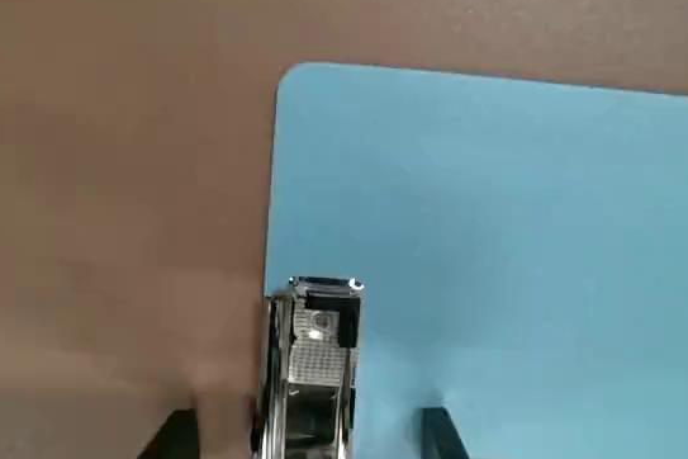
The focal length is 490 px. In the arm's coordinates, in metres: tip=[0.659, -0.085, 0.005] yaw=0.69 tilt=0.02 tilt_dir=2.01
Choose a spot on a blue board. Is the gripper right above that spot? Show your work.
Blue board: pixel (540, 236)
Where the gripper would land: (314, 420)
Gap right in the picture: about 0.068 m
Gap up in the picture: about 0.058 m
Picture right, in the arm's axes = (cos(yaw), sin(yaw)) = (cos(0.69), sin(0.69)) = (0.771, 0.637)
Picture up, in the arm's axes = (-sin(yaw), cos(yaw)) = (-0.637, 0.771)
Move = gap right * picture right + gap up * picture up = 0.068 * (0.771, 0.637) + 0.058 * (-0.637, 0.771) = (0.015, 0.088) m
New position = tip + move = (0.659, -0.085) + (0.015, 0.088) = (0.674, 0.003) m
Length of the move = sqrt(0.015^2 + 0.088^2) = 0.089 m
Lined up (within 0.02 m)? 0.089 >= 0.02, so no
